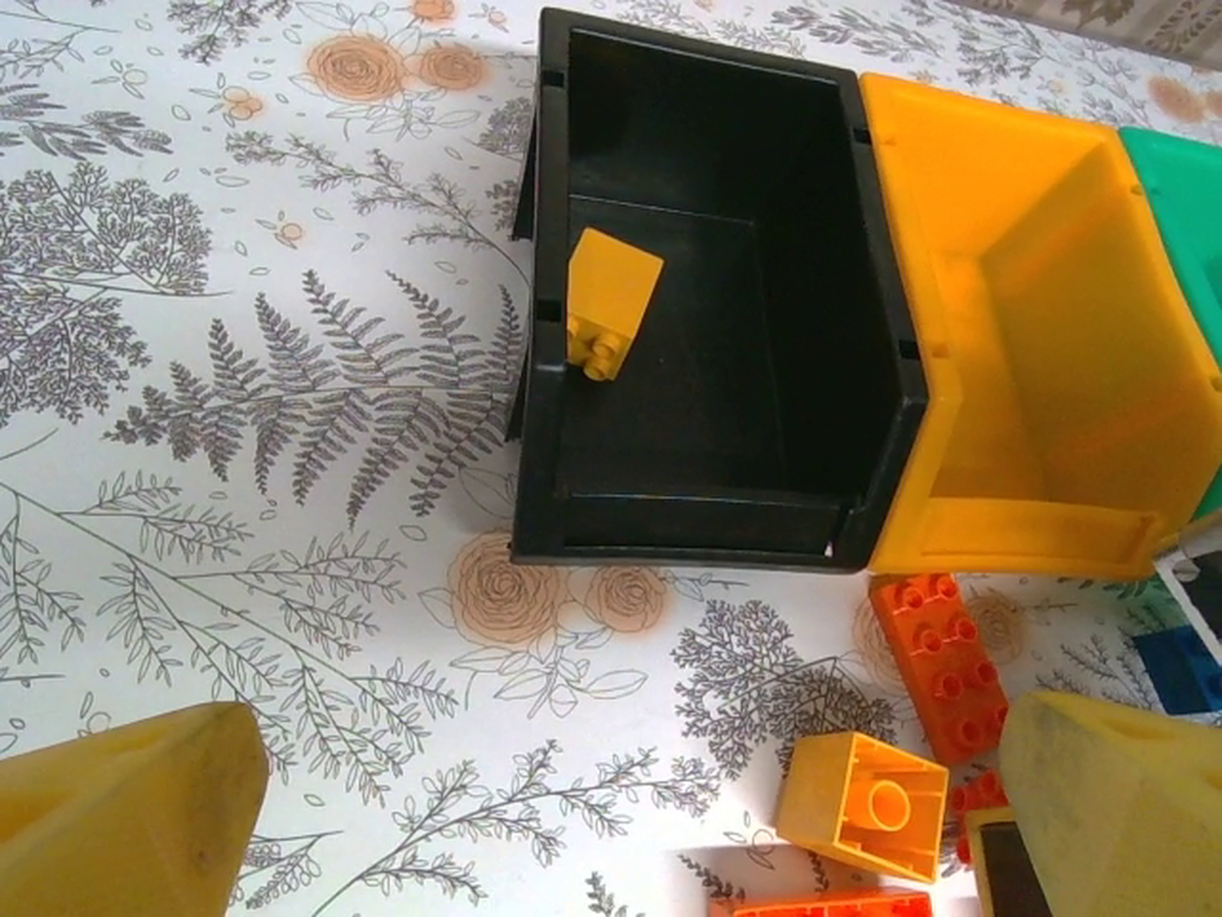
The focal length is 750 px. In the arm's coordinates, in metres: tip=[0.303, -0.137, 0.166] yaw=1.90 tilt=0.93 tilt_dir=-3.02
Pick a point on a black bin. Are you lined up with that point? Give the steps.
Black bin: at (726, 344)
Where the gripper would land if it went straight down: (499, 781)
Error right in the picture ≈ 0.082 m
Error up in the picture ≈ 0.166 m
Picture right, in the arm's axes = (cos(yaw), sin(yaw)) = (cos(1.90), sin(1.90)) = (-0.323, 0.946)
Picture up, in the arm's axes = (-sin(yaw), cos(yaw)) = (-0.946, -0.323)
Move = error right × picture right + error up × picture up = 0.082 × (-0.323, 0.946) + 0.166 × (-0.946, -0.323) = (-0.184, 0.024) m
Target = tip + move = (0.303, -0.137) + (-0.184, 0.024) = (0.119, -0.113) m
Length of the move = √((-0.184)² + 0.024²) = 0.186 m
Lined up (within 0.02 m)? 0.186 ≥ 0.02, so no
